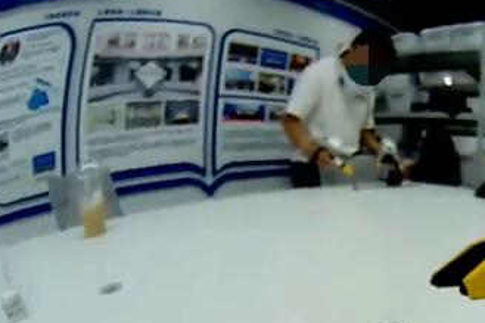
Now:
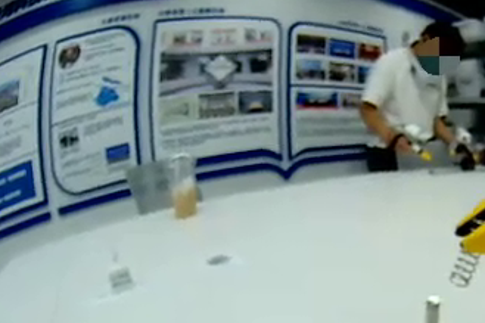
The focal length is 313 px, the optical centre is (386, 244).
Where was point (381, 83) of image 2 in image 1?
[306, 94]
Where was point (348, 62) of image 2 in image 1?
[278, 73]
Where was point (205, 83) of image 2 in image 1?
[134, 90]
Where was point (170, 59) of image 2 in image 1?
[102, 63]
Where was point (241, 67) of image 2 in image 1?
[170, 74]
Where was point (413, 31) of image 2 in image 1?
[346, 42]
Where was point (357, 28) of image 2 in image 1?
[291, 38]
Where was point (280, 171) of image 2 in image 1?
[204, 187]
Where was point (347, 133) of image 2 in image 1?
[271, 147]
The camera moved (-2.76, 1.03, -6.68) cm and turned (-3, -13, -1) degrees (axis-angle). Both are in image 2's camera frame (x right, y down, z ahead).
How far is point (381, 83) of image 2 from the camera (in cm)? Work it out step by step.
Same point in image 1: (306, 94)
Lens distortion: too large to triangulate
Depth ≈ 137.0 cm
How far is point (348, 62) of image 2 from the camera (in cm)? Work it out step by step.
Same point in image 1: (278, 73)
Lens distortion: too large to triangulate
Depth ≈ 228.6 cm
